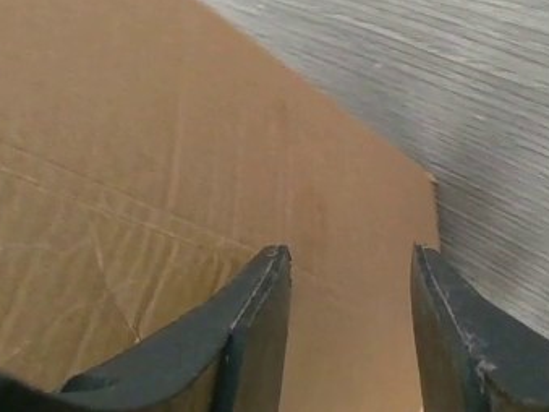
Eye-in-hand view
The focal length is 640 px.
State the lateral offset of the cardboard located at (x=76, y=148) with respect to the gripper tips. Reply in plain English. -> Measured sideways from the fingers, the position of the cardboard located at (x=76, y=148) is 5.2cm left.
